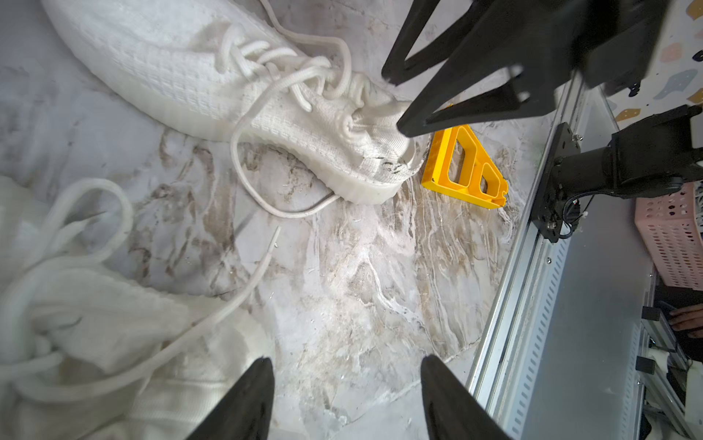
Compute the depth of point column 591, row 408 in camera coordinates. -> ~428 mm
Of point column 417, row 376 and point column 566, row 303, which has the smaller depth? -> Point column 417, row 376
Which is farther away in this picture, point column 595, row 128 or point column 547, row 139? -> Point column 595, row 128
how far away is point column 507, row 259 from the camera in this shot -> ~338 mm
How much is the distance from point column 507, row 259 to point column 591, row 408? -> ~338 mm
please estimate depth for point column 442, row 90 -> ~117 mm
